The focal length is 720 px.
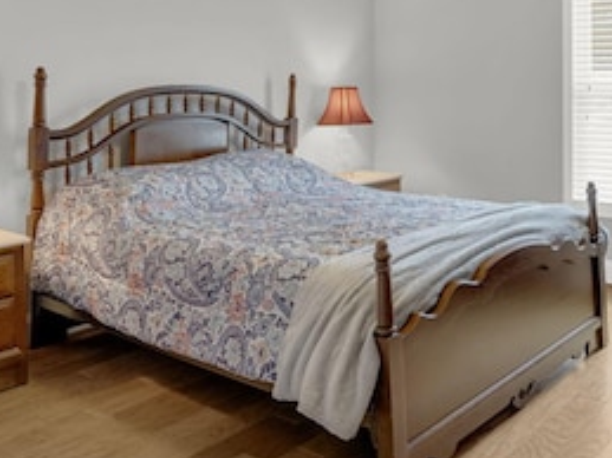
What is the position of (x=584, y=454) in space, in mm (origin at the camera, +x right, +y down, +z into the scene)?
(1001, 811, 2547)

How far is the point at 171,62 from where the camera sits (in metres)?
4.52

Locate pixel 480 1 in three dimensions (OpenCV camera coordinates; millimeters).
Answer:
(1225, -1615, 4825)

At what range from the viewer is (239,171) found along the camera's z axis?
4.23 metres

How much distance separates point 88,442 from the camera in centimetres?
309

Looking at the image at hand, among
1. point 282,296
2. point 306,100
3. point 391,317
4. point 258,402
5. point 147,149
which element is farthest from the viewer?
point 306,100

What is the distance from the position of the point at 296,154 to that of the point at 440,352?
115 inches

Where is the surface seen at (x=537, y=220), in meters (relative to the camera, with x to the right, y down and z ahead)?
(1.03, -0.03, 3.08)

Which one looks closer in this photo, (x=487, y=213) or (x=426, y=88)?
(x=487, y=213)

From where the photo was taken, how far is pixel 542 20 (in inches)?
177

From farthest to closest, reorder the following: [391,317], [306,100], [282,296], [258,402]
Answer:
[306,100] → [258,402] → [282,296] → [391,317]

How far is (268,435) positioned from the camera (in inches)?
118

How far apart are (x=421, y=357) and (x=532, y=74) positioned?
2898mm

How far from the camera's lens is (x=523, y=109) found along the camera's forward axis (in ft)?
15.5

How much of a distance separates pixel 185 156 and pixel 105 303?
1182mm

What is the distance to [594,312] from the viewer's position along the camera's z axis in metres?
3.37

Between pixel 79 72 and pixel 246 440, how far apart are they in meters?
2.28

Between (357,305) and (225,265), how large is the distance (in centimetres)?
74

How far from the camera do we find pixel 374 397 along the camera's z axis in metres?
2.37

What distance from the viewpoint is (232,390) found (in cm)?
345

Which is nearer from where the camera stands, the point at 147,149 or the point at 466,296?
the point at 466,296

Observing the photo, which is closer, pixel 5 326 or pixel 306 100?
pixel 5 326

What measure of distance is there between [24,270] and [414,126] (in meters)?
2.91
